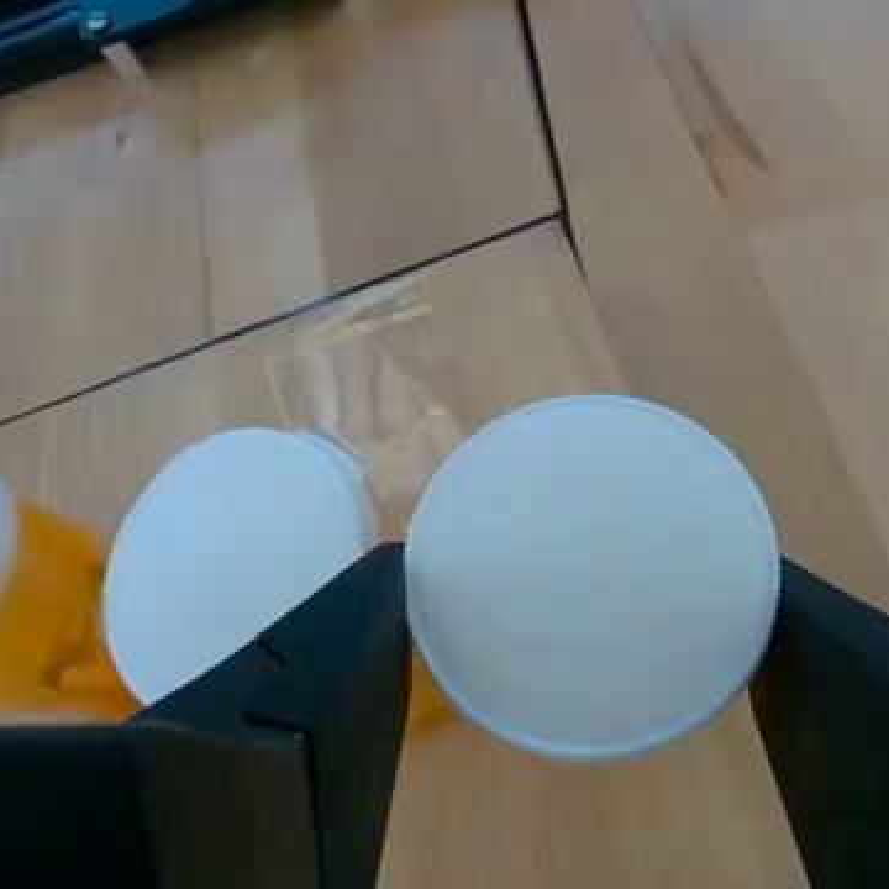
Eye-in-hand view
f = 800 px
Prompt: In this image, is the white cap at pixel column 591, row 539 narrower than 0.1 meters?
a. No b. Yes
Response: b.

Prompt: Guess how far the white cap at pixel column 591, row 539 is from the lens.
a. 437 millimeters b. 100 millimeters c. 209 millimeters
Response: b.

